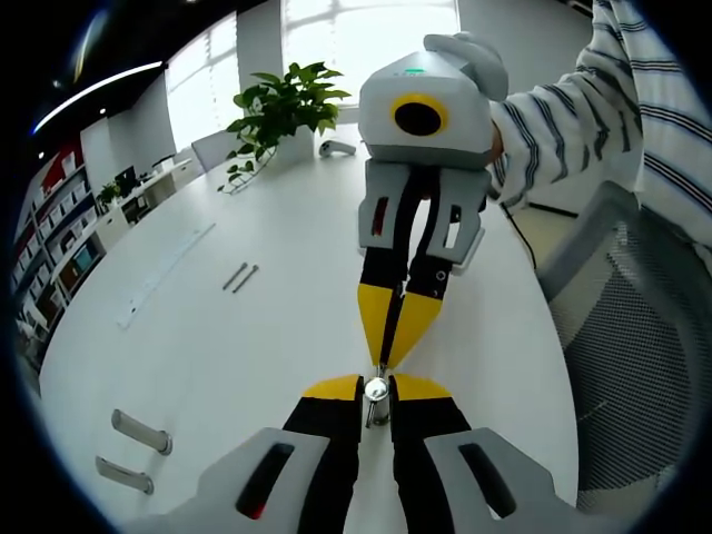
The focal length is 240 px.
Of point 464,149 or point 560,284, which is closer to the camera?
point 464,149

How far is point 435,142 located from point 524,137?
0.12 metres

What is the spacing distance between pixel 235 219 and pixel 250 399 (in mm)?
374

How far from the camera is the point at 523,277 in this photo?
9.96 inches

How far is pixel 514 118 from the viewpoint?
147mm

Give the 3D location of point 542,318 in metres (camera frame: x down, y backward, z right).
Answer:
(0.051, -0.205, 0.185)

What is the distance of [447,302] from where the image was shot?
23.4cm

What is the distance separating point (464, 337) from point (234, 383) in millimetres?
216

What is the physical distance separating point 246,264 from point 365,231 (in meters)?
0.23

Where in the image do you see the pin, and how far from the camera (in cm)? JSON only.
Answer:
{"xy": [377, 396], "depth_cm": 11.4}

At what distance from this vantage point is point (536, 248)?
5.143 ft

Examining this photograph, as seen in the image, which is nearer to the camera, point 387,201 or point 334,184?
point 387,201

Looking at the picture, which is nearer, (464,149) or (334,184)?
(464,149)

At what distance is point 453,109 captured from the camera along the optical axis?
0.285 ft

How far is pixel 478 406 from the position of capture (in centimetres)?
15.0

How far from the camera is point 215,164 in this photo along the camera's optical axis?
0.97 m

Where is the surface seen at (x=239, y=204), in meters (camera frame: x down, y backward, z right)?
(-0.160, -0.475, -0.312)

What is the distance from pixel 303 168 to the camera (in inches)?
24.98
